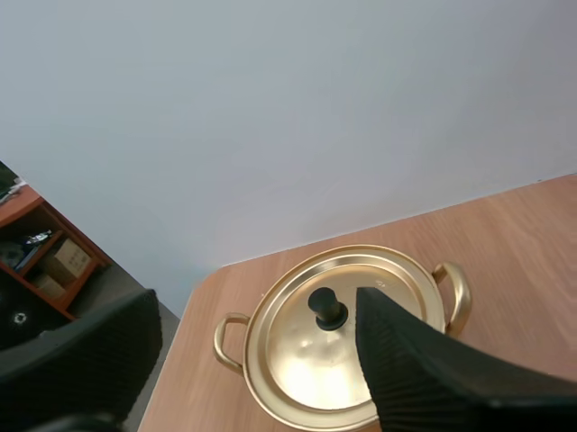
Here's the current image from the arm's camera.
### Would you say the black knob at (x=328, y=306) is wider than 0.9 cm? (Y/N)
Y.

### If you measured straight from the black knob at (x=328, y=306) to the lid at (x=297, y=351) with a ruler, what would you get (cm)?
Approximately 4.7 cm.

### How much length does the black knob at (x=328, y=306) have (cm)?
Approximately 3.3 cm.

